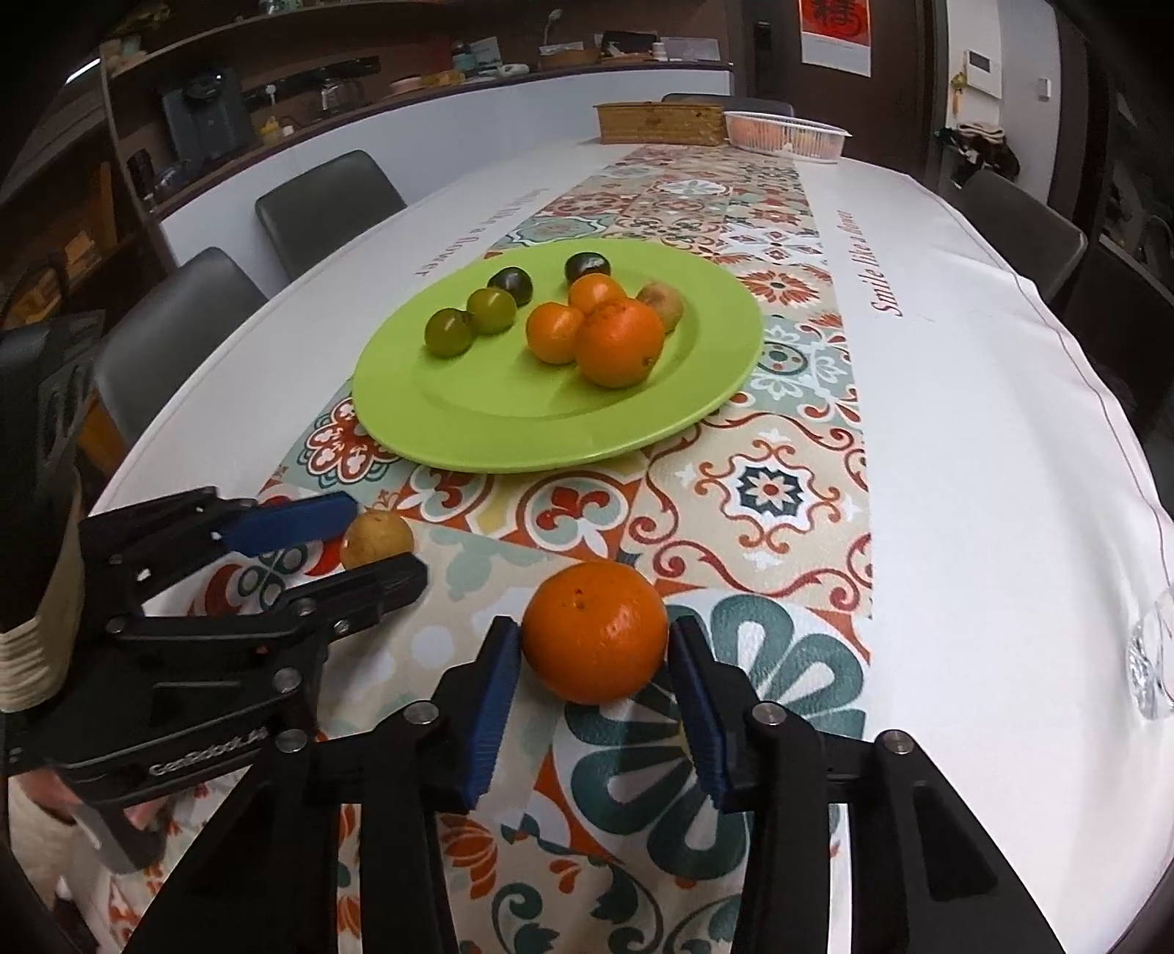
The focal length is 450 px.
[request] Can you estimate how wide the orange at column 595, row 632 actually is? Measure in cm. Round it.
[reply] 4 centimetres.
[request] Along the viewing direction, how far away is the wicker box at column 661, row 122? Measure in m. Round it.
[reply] 0.66 metres.
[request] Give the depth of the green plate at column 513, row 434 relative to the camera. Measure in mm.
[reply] 177 millimetres.
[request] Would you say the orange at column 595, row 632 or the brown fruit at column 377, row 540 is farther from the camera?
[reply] The brown fruit.
